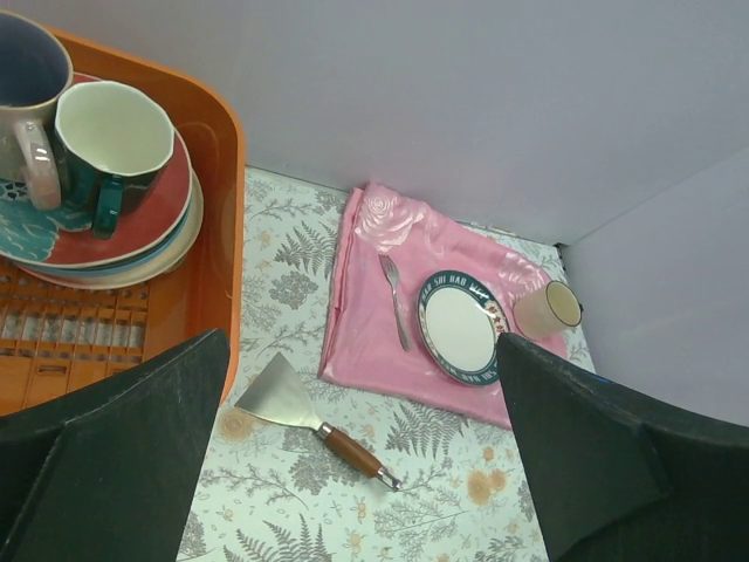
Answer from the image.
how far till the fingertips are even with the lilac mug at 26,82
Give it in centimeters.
30.7 centimeters ahead.

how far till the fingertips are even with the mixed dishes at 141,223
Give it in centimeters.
24.3 centimeters ahead.

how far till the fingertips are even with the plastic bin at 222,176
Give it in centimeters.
33.6 centimeters ahead.

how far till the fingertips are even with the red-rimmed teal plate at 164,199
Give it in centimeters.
27.4 centimeters ahead.

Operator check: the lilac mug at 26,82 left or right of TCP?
Easy: left.

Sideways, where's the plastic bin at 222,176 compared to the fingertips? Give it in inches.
Close to 6.3 inches left.

